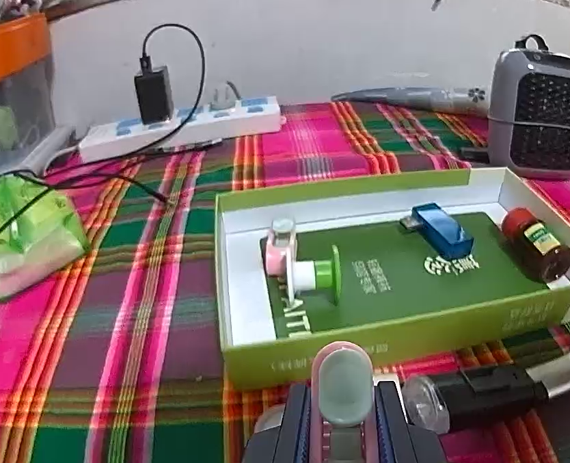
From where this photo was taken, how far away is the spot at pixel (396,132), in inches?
approximately 19.0 in
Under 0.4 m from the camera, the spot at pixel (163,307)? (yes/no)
yes
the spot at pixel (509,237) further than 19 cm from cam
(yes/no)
yes
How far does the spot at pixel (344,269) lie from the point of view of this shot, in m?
approximately 0.274 m
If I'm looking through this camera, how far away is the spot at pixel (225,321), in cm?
approximately 20.5 cm
